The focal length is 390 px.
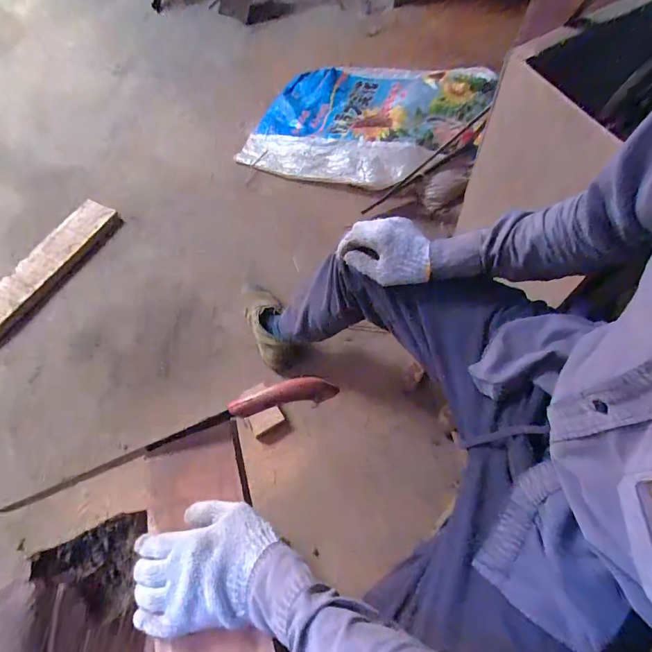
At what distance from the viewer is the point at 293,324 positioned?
36.16 inches

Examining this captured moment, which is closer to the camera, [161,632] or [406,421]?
[161,632]

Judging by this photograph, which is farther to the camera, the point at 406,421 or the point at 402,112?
the point at 402,112

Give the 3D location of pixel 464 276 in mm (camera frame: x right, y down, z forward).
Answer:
(194, -69, 549)

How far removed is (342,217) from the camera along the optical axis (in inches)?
53.93

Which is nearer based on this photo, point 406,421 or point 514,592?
point 514,592

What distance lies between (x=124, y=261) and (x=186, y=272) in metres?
0.215

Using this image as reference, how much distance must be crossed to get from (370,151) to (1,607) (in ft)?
4.184

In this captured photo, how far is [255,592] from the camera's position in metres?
0.390

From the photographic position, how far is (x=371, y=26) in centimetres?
186.3

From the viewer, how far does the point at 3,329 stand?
1.127 m

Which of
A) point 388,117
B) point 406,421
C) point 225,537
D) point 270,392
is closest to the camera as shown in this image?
point 225,537

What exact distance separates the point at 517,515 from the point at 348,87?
1.473 metres

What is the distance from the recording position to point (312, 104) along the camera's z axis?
139.7cm

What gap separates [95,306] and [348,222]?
2.970ft

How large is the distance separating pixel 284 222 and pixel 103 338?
2.429ft

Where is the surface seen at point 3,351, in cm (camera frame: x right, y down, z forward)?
(-93.9, 7.4, 114.4)

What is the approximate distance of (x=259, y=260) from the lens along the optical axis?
1503 mm

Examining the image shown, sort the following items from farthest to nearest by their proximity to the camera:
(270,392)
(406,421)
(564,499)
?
(406,421)
(270,392)
(564,499)

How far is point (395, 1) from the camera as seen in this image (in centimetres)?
158.6

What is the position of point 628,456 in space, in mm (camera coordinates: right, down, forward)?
(216, 93, 280)

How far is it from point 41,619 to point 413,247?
2.144ft

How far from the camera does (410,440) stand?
92.1 centimetres
